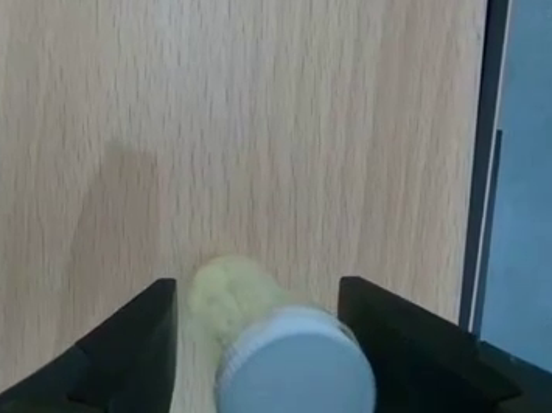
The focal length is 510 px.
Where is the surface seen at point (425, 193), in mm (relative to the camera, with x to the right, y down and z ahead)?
(43, -4, 153)

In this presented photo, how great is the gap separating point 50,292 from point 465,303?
124 mm

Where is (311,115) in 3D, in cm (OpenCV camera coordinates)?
(0.9, -2.5, 14.1)

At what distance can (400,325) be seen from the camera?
0.278ft

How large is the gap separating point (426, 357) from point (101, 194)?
8.8 centimetres

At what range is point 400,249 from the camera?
15.3 cm

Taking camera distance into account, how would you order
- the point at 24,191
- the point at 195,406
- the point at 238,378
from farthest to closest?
the point at 195,406 > the point at 24,191 > the point at 238,378

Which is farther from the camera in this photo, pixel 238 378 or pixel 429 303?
pixel 429 303

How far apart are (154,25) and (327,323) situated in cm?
8.8

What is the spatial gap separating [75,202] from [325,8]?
3.32 inches

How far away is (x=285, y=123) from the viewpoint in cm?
13.9

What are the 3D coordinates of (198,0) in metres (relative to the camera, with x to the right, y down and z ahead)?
(-0.020, -0.053, 0.128)

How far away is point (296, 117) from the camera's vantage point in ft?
0.46

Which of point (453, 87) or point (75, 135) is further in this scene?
point (453, 87)

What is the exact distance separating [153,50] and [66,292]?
0.222ft

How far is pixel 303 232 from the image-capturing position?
144 millimetres

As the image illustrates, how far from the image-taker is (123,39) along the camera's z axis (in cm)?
12.4

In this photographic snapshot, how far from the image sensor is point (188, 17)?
0.13m

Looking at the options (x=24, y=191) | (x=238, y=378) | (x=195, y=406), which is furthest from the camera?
(x=195, y=406)

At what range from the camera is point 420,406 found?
0.08 meters

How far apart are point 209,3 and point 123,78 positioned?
0.03 meters

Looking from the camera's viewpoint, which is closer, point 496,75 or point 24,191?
point 24,191

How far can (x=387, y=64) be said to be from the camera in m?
0.14
